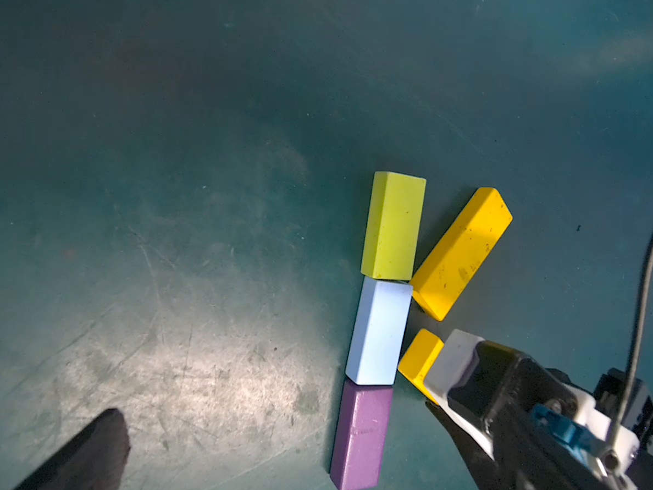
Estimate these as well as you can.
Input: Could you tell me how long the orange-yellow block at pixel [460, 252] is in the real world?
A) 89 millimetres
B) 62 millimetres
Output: A)
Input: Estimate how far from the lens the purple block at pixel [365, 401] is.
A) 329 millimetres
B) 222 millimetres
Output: B)
